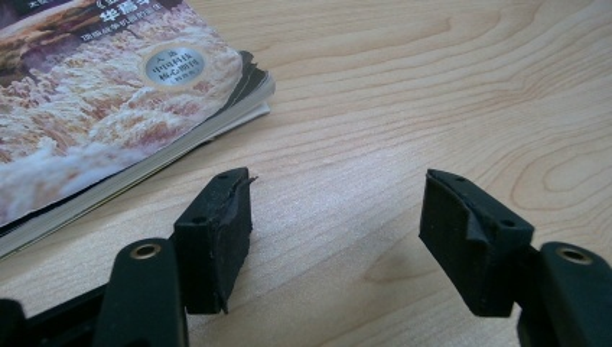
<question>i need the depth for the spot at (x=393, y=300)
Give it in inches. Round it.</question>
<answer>4 in.</answer>
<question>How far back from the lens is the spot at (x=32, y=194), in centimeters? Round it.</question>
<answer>9 cm.</answer>
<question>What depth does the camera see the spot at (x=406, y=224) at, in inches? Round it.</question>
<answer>5 in.</answer>
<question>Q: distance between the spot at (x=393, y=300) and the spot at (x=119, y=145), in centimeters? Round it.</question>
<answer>11 cm.</answer>
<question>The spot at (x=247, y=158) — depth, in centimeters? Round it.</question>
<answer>13 cm.</answer>
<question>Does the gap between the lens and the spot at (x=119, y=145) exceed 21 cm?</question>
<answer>No.</answer>
